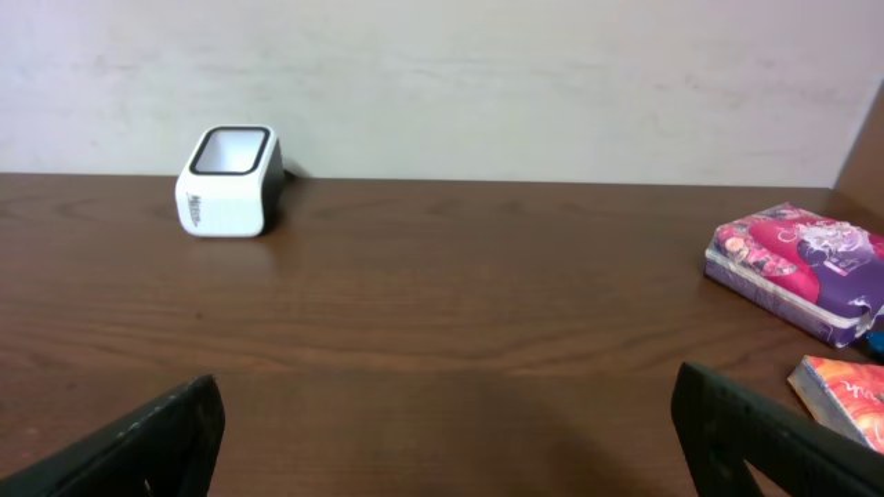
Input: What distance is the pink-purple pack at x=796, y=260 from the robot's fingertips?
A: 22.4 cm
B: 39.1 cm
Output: B: 39.1 cm
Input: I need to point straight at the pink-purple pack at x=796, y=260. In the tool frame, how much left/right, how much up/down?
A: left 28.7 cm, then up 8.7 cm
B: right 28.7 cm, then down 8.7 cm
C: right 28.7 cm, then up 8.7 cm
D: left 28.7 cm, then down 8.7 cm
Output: B: right 28.7 cm, then down 8.7 cm
